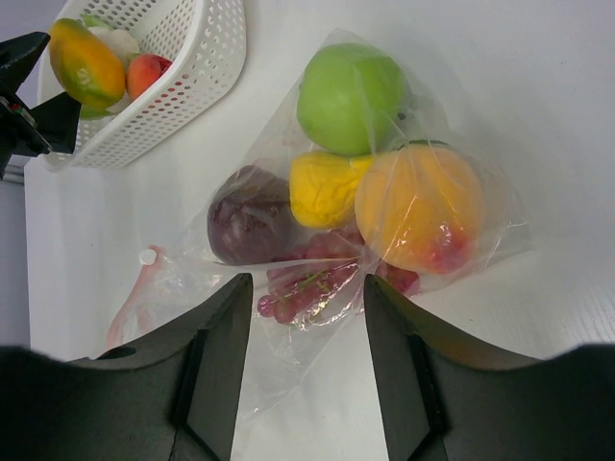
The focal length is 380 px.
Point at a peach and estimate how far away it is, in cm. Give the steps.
Position in the image: (146, 67)
Opposite edges: (127, 86), (159, 56)
Size in pixels = √((159 − 127)² + (86 − 56)²) = 44 px
Physical size ≈ 5.1 cm
Distance from the camera = focal length × physical size / size in pixels = 380 × 5.1 / 44 = 44.0 cm
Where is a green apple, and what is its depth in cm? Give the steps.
Position in the image: (353, 85)
Opposite edges: (332, 150), (367, 45)
Size in pixels = √((367 − 332)² + (150 − 45)²) = 111 px
Physical size ≈ 7.4 cm
Distance from the camera = focal length × physical size / size in pixels = 380 × 7.4 / 111 = 25.3 cm
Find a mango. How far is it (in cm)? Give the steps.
Position in the image: (88, 71)
Opposite edges: (63, 85), (104, 43)
Size in pixels = √((104 − 63)² + (85 − 43)²) = 59 px
Physical size ≈ 6.3 cm
Distance from the camera = focal length × physical size / size in pixels = 380 × 6.3 / 59 = 40.6 cm
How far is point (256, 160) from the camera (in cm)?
39.1
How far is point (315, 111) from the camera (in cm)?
26.1
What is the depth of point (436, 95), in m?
0.287
